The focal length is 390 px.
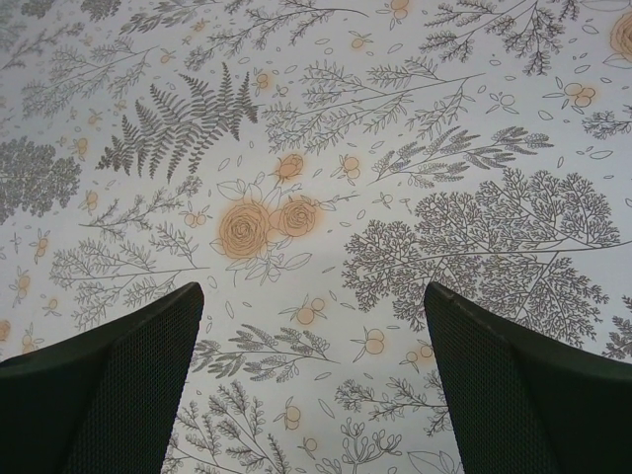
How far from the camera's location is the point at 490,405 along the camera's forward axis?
0.093 meters

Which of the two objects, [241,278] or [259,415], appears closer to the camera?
[259,415]

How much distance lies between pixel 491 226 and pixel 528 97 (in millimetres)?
87

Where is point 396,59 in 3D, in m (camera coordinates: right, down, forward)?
(0.057, -0.129, 0.275)

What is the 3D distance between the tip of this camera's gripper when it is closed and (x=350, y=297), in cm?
9.9

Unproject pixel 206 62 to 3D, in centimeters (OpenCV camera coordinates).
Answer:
(-9.3, -15.2, 32.9)

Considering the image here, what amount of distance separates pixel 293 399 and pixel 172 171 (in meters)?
0.199

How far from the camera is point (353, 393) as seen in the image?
230mm

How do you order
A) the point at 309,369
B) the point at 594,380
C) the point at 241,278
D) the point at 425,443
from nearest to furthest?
the point at 594,380, the point at 425,443, the point at 309,369, the point at 241,278

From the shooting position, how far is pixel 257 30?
1.052 feet

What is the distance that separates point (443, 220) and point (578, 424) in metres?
0.185

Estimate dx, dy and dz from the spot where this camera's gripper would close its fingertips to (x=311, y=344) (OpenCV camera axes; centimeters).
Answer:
(-0.2, 4.6, 9.6)

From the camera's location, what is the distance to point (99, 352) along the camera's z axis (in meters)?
0.081

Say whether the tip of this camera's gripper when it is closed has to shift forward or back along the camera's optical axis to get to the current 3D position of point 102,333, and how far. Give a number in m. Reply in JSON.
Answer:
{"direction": "back", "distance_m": 0.055}

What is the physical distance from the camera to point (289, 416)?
23.8cm

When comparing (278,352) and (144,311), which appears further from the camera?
(278,352)

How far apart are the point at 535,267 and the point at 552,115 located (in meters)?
0.095

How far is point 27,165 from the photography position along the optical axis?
1.207 ft

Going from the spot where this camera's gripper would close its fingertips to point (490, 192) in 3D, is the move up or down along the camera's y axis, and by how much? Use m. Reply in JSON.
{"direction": "up", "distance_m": 0.049}

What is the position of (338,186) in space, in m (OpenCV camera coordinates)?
(0.015, -0.038, 0.265)

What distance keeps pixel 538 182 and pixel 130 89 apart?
340 millimetres

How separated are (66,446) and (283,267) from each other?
0.196 meters

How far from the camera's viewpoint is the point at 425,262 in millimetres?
236

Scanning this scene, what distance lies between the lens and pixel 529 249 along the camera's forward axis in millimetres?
220

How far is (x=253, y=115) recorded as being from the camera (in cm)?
30.1

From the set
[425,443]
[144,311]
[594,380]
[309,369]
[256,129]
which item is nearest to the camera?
[594,380]
